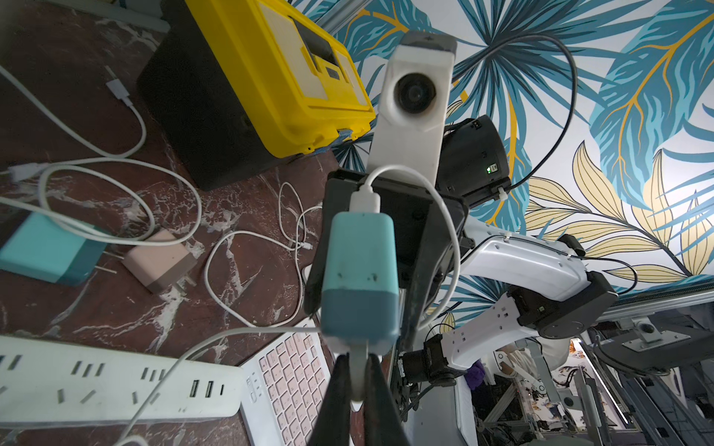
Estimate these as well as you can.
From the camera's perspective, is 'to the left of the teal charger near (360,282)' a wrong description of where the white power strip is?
no
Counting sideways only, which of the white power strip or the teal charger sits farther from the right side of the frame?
the white power strip
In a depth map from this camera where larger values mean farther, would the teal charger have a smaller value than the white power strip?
yes
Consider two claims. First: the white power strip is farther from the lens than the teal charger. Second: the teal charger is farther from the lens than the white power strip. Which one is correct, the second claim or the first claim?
the first claim
